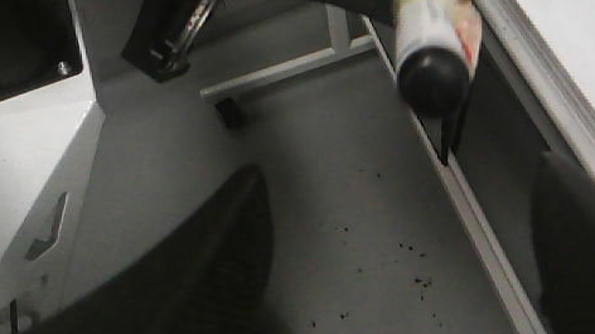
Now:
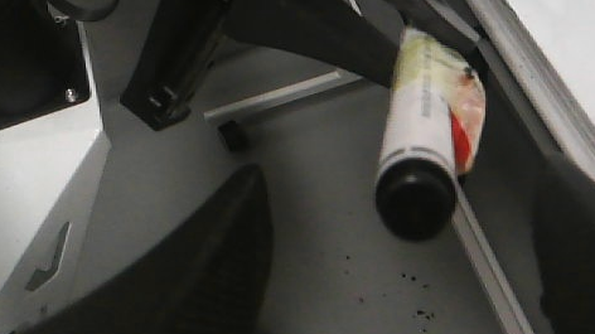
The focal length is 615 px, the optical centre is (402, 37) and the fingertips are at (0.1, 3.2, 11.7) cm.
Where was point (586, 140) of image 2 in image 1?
[568, 98]
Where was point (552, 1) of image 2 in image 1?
out of view
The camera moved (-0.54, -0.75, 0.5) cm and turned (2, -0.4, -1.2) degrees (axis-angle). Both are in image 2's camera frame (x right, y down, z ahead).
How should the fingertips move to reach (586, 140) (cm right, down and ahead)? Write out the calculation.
In image 1: (568, 98)
Lens distortion: small
Without the rotation = (568, 98) rotated by (-2, 0.4, 1.2) degrees = (572, 123)
Shift in y = 123 - 140 = -17 px
Pixels from centre = 123 - 37 = 86 px
Depth = (focal length * move down - pixels from centre * move ahead) / shift = (615 * (-0.75) - 86 * 0.5) / (-17) = (-461.25 - 43) / (-17) = -504.25 / (-17) = 29.7 cm
Right of the camera = (x - centre x) * depth / focal length = (586 - 402) * 29.7 / 615 = 8.9 cm
Down from the camera = (y - centre y) * depth / focal length = (140 - 37) * 29.7 / 615 = 5.0 cm
Offset = (right, down, depth) - fingertips = (8.9, 5.0, 29.7) - (0.1, 3.2, 11.7) = (8.8, 1.8, 18.0) cm
Between the fingers? no
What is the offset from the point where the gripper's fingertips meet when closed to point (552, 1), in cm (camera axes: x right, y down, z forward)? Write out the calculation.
In image 1: out of view, so can't triangulate
Depth: about 32.2 cm
Right of the camera = (x - centre x) * depth / focal length = (552 - 402) * 32.2 / 615 = 7.9 cm
Down from the camera = (y - centre y) * depth / focal length = (1 - 37) * 32.2 / 615 = -1.9 cm
Offset = (right, down, depth) - fingertips = (7.9, -1.9, 32.2) - (0.1, 3.2, 11.7) = (7.8, -5.1, 20.5) cm
Between the fingers? no
